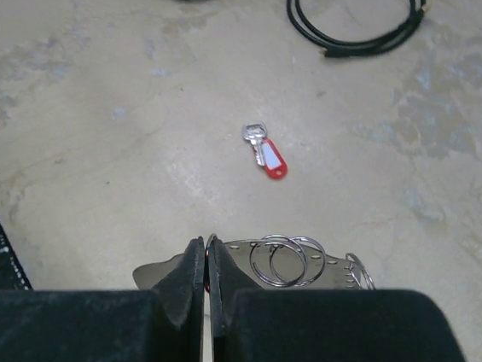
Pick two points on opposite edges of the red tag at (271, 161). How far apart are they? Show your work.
Physical span: about 3.9 cm
Edge pixels: (263, 146), (281, 178)
Span in the image = sqrt((281 - 263)^2 + (178 - 146)^2) = 37 px
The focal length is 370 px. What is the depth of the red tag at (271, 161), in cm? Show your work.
Depth = focal length * physical span / span in the image = 370 * 3.9 / 37 = 39.0 cm
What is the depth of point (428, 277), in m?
0.329
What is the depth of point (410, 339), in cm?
3.1
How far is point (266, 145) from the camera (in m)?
0.394
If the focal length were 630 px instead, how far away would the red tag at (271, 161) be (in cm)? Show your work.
Depth = focal length * physical span / span in the image = 630 * 3.9 / 37 = 66.4 cm
